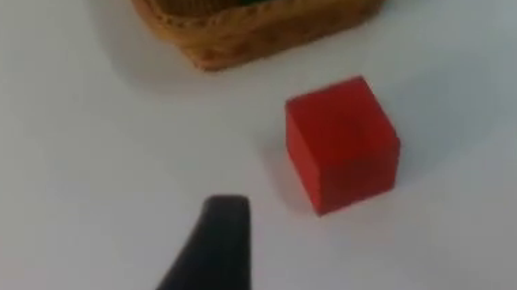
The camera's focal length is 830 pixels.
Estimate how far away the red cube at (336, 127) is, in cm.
46.8
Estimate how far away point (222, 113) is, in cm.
52.6
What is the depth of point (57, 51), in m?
0.565
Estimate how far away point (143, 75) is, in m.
0.548
